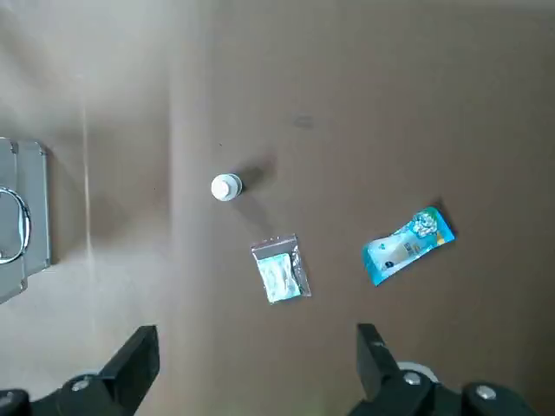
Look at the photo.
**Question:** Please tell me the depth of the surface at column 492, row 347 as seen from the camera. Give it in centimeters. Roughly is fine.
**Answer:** 66 cm

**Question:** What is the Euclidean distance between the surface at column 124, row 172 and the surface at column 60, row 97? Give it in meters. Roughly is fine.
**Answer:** 0.18 m

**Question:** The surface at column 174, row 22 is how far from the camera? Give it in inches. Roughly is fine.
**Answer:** 24 in

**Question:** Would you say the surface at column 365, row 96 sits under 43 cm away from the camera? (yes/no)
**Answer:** no

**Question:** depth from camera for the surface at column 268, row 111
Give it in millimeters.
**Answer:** 618 mm

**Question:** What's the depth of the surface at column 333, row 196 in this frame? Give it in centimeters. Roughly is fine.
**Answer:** 63 cm

